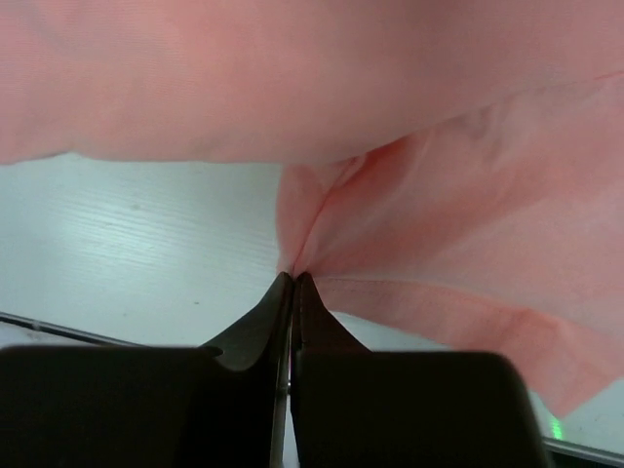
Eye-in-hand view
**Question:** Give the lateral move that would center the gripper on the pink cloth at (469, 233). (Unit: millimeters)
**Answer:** 67 to the right

